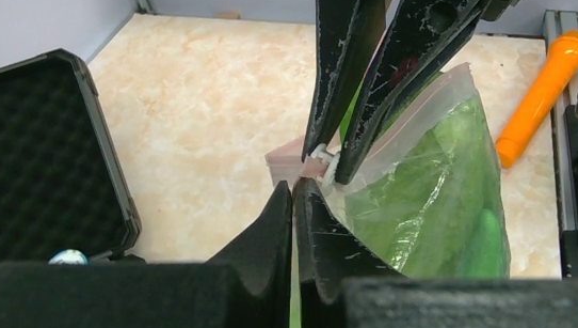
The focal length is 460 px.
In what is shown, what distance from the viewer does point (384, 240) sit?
0.554ft

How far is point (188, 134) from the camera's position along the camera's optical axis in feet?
2.059

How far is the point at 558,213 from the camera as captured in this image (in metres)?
0.476

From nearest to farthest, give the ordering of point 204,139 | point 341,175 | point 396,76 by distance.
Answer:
point 396,76 → point 341,175 → point 204,139

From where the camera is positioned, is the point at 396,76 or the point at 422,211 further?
the point at 422,211

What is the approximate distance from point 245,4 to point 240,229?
51.0 centimetres

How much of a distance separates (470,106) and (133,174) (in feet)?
1.587

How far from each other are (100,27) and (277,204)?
0.829 metres

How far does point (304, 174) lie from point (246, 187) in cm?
39.6

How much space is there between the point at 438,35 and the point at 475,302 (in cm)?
9.9

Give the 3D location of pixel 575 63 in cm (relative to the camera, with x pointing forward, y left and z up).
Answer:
(55.6, -35.7, 12.5)

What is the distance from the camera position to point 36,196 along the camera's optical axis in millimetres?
467

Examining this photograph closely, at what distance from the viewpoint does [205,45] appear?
2.493 feet

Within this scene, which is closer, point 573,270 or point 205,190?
point 573,270

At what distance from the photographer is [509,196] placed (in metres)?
0.490

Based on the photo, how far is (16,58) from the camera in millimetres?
681

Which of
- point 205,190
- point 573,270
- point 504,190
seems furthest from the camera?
point 205,190

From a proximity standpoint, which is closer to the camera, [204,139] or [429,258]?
[429,258]

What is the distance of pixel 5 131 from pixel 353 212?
429 millimetres

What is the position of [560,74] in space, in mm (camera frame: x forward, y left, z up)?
(547, -332, 109)

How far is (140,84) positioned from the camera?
2.345ft

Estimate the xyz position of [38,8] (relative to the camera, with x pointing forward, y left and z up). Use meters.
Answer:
(0.698, 0.387, 0.241)

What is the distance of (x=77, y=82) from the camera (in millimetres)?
466
